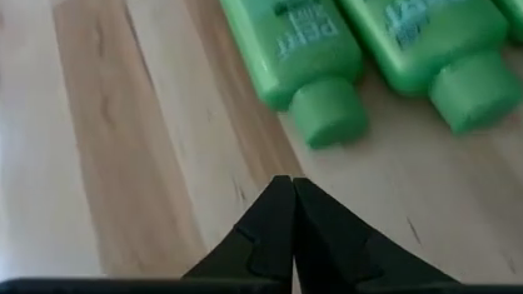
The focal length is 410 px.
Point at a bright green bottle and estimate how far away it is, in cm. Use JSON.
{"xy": [298, 46], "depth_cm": 13.2}
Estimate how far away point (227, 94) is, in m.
0.165
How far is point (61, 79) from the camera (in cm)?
19.9
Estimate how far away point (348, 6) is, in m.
0.139
